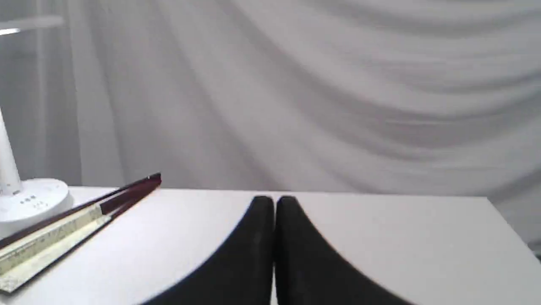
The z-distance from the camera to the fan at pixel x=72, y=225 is 676mm.
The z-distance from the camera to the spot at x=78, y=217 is 687mm.
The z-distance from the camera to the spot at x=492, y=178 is 1569mm.
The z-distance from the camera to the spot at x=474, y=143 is 1519mm.
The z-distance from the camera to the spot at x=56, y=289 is 551mm.
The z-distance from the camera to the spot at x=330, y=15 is 1379mm.
